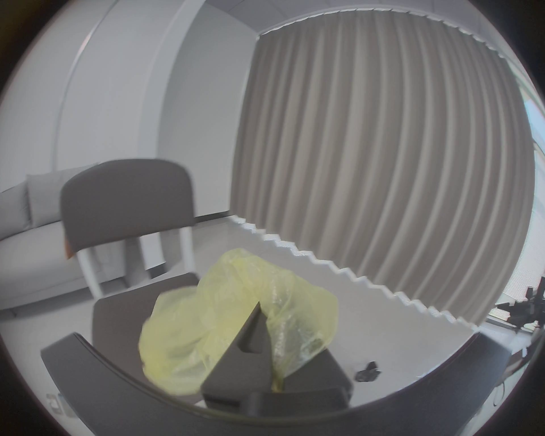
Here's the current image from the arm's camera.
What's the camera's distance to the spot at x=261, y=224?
Approx. 1.870 meters.
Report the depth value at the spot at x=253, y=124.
Approx. 1.712 meters.
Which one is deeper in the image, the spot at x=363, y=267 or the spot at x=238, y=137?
The spot at x=238, y=137.
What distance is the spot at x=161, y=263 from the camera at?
Approx. 0.904 meters.
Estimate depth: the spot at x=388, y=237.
Approx. 1.042 meters.
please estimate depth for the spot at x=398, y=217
Approx. 0.968 meters.
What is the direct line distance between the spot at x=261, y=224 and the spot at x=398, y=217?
Approx. 1.475 meters.
